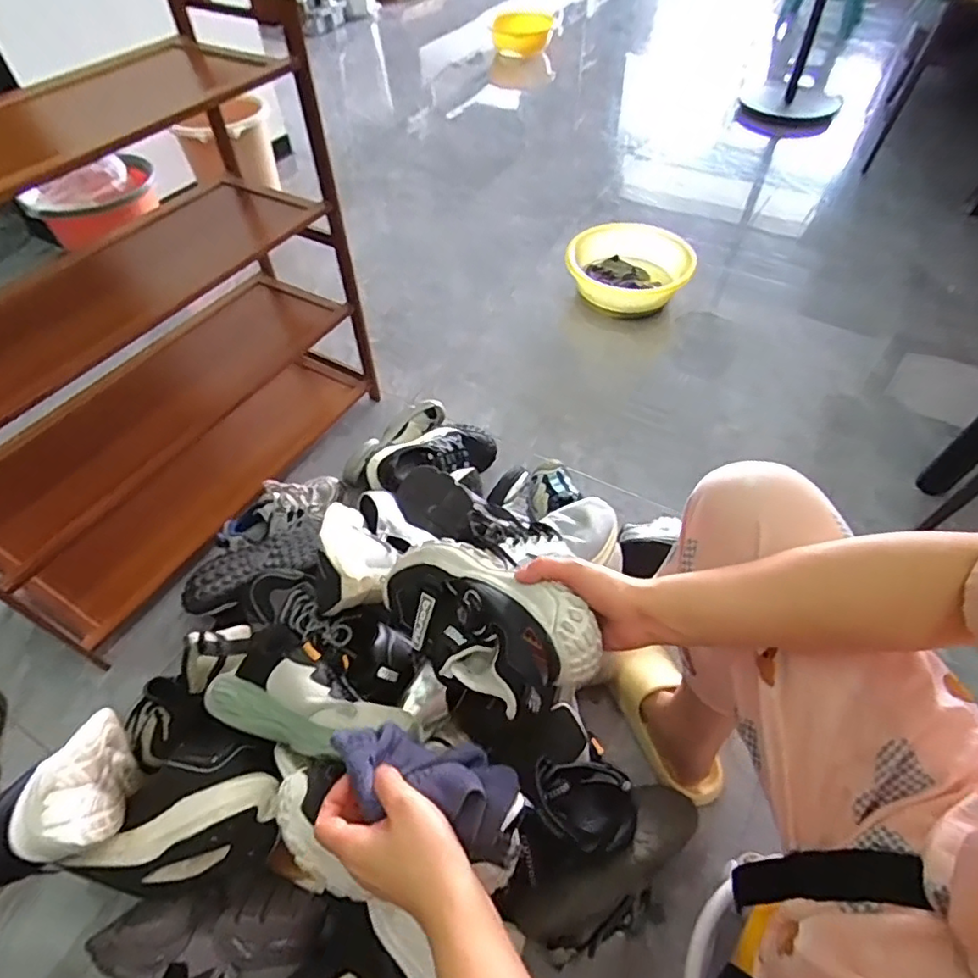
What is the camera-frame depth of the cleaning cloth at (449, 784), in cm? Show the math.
Edges: (331, 741), (522, 813)
Physical span parallel to the image plane ≈ 14.8 cm
Span in pixels = √((522 - 331)² + (813 - 741)²) = 204 px
Focal length ≈ 580 px
Distance = focal length · physical span / span in pixels = 580 · 14.8 / 204 = 42.1 cm
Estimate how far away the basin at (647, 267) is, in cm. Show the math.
Edges: (565, 267), (697, 267)
Physical span parallel to the image plane ≈ 31.2 cm
Span in pixels = 697 - 565 = 132 px
Distance = focal length · physical span / span in pixels = 580 · 31.2 / 132 = 137.1 cm
